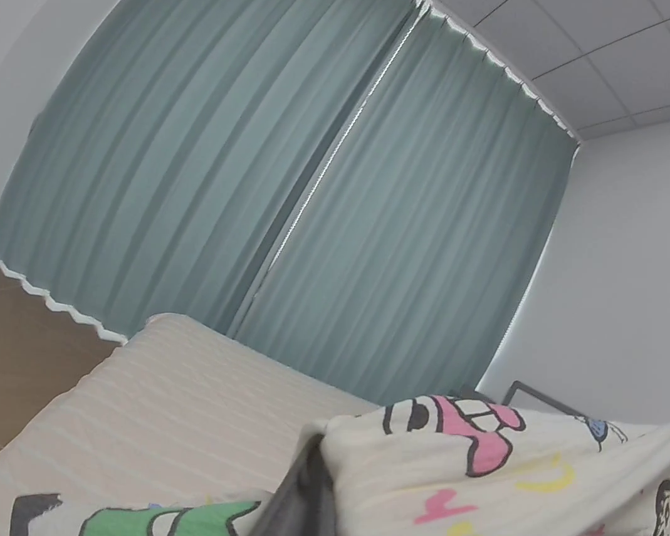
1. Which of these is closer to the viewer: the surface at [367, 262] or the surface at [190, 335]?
surface at [190, 335]
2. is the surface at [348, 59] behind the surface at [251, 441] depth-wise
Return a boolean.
true
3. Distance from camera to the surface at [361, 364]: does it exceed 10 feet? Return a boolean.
false
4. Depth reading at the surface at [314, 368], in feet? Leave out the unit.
6.1
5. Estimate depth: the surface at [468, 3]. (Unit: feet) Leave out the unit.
5.6
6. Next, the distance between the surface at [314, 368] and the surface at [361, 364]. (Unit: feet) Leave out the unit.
1.0
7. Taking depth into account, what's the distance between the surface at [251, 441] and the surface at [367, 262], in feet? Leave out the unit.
4.2
